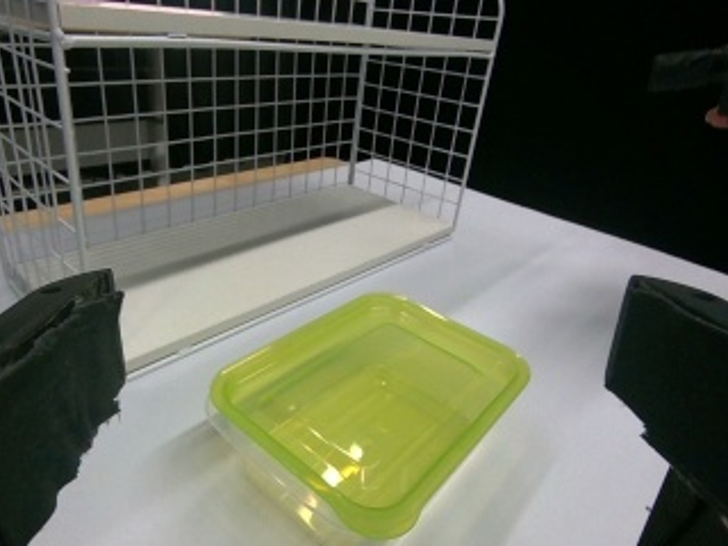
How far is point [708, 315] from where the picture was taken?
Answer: 74 mm
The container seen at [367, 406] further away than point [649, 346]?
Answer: yes
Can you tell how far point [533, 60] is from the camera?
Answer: 845 mm
